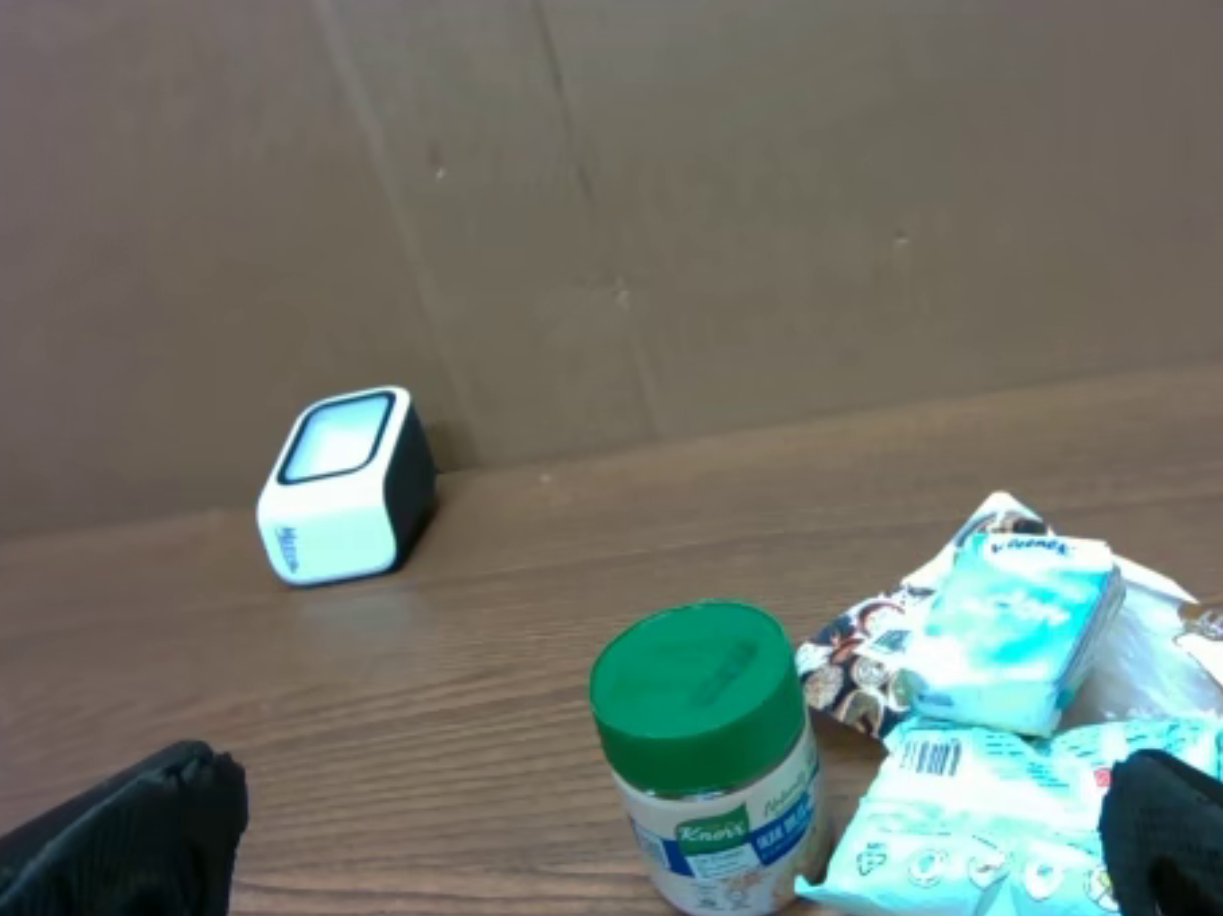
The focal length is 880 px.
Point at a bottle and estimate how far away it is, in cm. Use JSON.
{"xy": [693, 685], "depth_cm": 26.2}
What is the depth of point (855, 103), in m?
0.531
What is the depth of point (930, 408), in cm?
59.7
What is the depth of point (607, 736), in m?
0.262
